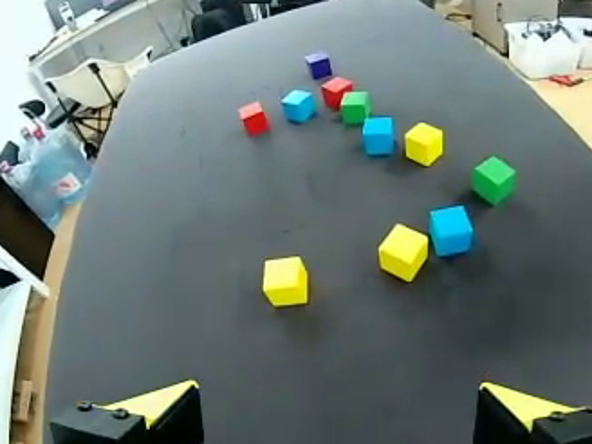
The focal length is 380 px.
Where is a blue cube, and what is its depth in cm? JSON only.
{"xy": [450, 224], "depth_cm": 31.0}
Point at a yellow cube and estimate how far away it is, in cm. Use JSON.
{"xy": [405, 246], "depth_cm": 30.5}
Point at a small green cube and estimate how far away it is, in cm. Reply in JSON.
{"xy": [493, 179], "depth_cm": 32.9}
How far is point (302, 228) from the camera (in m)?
0.377
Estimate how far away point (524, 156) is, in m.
0.380
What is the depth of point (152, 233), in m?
0.415
